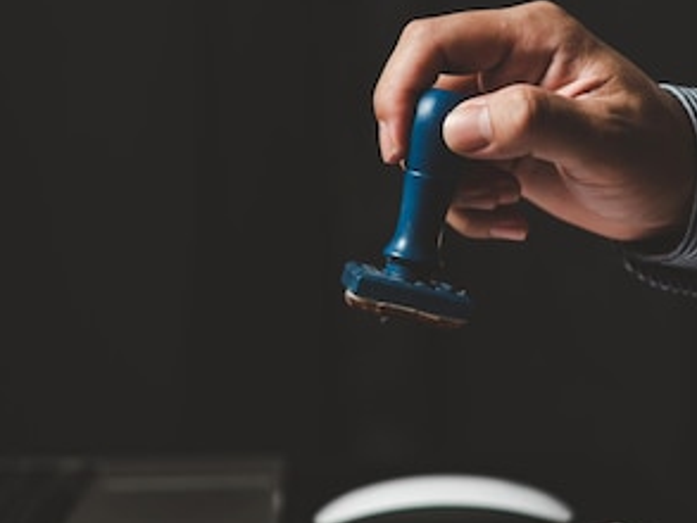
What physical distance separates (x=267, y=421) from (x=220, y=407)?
0.06m

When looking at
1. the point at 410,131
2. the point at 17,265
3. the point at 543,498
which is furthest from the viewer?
the point at 17,265

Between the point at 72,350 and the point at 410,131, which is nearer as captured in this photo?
the point at 410,131

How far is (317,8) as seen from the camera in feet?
6.18

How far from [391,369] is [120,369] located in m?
0.31

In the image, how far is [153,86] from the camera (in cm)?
185

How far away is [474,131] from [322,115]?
114 centimetres

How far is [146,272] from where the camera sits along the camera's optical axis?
6.08 feet

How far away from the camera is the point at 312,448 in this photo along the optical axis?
191 centimetres

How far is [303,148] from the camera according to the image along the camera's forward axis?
1.88 m

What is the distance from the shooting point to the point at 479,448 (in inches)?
74.9

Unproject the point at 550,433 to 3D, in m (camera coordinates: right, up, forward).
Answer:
(0.24, -0.20, 1.92)

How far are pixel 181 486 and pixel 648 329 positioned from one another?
0.90m

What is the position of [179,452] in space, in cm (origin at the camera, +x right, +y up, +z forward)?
(-19, -22, 187)

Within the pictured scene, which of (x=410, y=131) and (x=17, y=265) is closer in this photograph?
(x=410, y=131)

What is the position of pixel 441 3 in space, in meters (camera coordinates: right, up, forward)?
(0.11, 0.29, 1.89)

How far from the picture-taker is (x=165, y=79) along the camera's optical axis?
1850 mm

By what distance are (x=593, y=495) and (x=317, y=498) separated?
20cm

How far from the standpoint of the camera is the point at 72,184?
6.01ft

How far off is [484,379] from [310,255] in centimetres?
25

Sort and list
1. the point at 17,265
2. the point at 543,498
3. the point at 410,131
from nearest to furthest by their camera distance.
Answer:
the point at 410,131, the point at 543,498, the point at 17,265

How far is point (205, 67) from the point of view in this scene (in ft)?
6.12
